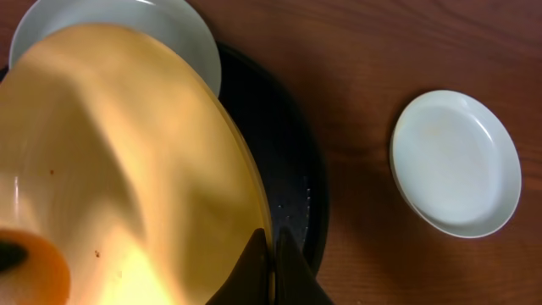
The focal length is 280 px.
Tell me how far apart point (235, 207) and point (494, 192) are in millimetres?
392

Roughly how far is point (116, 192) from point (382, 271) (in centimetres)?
29.0

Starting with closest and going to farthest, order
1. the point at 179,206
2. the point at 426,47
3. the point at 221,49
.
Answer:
the point at 179,206 < the point at 221,49 < the point at 426,47

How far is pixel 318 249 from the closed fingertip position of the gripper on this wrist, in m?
0.202

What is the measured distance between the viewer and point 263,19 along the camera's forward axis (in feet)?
1.161

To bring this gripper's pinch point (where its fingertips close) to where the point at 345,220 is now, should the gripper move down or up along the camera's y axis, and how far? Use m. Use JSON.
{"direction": "down", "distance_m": 0.044}

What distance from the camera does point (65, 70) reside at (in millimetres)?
129

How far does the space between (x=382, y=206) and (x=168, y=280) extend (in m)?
0.273

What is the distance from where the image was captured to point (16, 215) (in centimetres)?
15.0

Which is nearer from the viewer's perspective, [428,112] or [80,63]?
[80,63]

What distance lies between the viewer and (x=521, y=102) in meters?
0.417

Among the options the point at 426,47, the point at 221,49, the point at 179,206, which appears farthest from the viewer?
the point at 426,47

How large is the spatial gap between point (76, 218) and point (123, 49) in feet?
0.293

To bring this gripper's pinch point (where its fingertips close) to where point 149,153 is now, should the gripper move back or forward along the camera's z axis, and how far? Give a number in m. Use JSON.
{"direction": "forward", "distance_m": 0.029}

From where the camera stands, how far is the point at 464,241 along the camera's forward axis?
0.338m

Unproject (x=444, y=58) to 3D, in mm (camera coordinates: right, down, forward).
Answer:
(261, -139, 405)

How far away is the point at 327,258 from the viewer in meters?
0.298

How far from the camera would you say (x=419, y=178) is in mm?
339

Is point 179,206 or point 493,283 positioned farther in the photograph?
point 493,283

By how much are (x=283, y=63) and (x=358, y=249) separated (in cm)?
23.7

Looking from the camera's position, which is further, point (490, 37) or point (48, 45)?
point (490, 37)

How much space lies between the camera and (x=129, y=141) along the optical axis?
0.129 meters

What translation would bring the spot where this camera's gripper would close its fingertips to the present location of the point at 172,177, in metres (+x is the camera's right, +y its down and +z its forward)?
(-0.041, -0.024, 0.024)

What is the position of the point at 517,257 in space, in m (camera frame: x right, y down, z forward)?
(0.320, 0.136, 0.349)

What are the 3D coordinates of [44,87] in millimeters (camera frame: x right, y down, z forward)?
(-112, -32, 135)

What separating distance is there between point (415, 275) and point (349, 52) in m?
0.288

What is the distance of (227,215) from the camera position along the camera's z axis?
0.355 ft
